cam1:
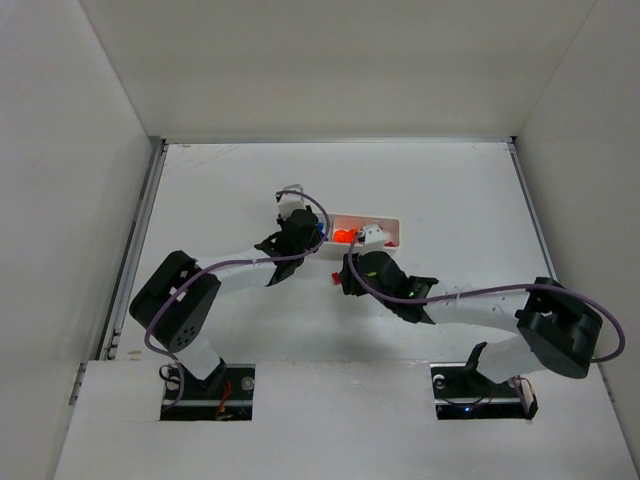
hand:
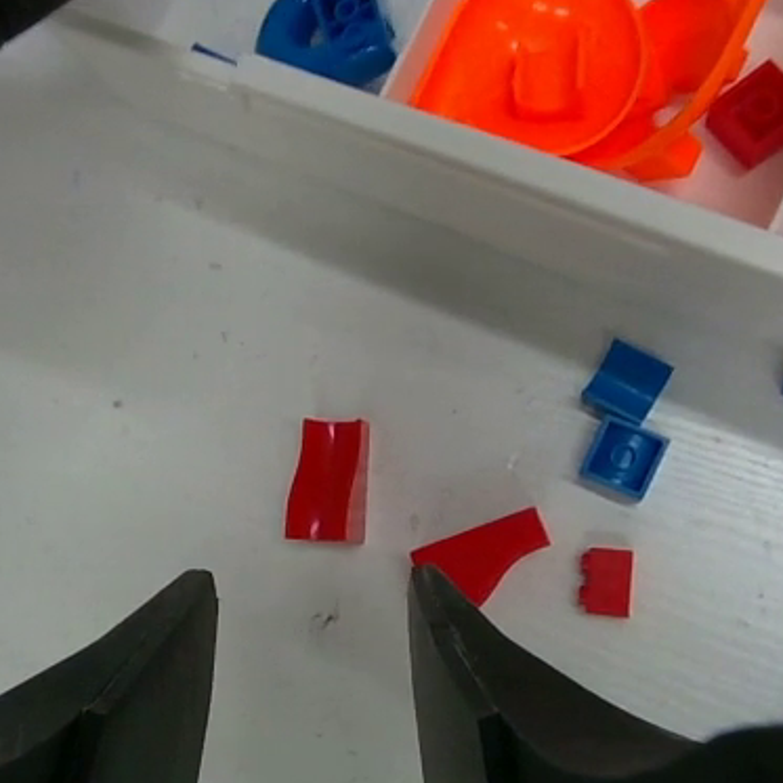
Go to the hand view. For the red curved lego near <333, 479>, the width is 1.9 centimetres.
